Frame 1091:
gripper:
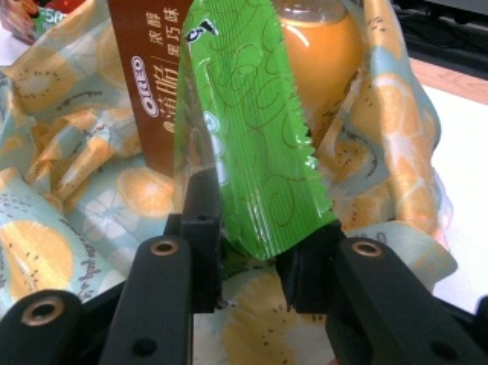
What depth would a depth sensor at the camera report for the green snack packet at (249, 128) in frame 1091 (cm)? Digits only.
8.9
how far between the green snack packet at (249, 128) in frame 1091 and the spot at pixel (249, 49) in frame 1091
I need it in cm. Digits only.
2.2
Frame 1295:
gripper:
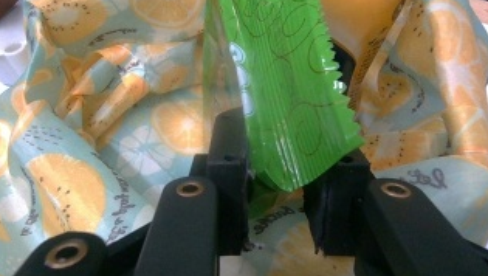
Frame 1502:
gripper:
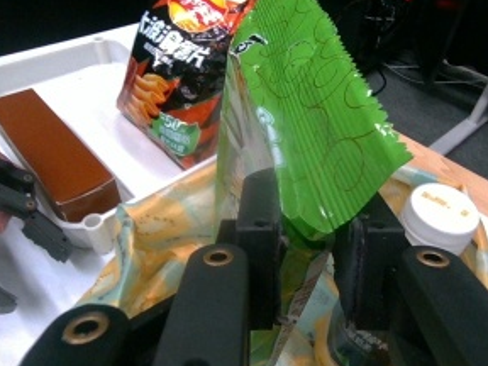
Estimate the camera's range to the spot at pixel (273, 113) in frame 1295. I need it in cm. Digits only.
8.8
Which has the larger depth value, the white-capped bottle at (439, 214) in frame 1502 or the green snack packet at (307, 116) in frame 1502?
white-capped bottle
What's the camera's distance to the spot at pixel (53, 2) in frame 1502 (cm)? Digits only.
92.5
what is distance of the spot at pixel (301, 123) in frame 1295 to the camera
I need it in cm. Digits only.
8.1
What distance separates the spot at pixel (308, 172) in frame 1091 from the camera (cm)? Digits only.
7.8
